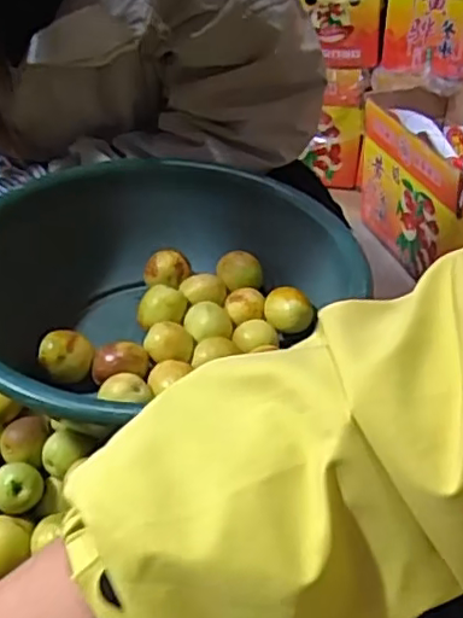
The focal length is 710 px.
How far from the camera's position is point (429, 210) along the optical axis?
3.967 feet

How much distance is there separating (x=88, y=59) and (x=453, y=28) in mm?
912

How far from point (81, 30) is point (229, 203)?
17.7 centimetres

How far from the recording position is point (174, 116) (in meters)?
0.669

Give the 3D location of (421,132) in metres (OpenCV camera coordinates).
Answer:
(0.331, -0.307, 1.218)

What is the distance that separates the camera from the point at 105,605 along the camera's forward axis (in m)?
0.255

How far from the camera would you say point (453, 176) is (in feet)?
3.651

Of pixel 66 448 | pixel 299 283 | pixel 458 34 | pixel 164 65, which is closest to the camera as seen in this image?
pixel 66 448

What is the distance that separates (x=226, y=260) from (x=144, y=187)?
3.53 inches

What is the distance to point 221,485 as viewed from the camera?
264 millimetres

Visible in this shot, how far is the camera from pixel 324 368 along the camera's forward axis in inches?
10.90

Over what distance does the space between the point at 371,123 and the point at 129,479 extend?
1172 millimetres

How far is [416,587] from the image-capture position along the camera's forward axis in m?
0.266

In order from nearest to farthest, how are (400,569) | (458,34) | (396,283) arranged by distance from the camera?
1. (400,569)
2. (458,34)
3. (396,283)

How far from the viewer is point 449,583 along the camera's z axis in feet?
0.885

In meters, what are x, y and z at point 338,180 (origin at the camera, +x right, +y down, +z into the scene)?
(0.235, -0.282, 1.546)

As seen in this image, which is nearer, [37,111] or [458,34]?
[37,111]

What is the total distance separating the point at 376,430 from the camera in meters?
0.249

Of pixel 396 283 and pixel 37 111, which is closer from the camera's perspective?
pixel 37 111

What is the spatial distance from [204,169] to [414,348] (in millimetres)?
353

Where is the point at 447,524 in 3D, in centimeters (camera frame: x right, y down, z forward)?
(7.7, 7.6, 24.8)

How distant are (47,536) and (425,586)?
0.227 m

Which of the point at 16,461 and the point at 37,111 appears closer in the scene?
the point at 16,461
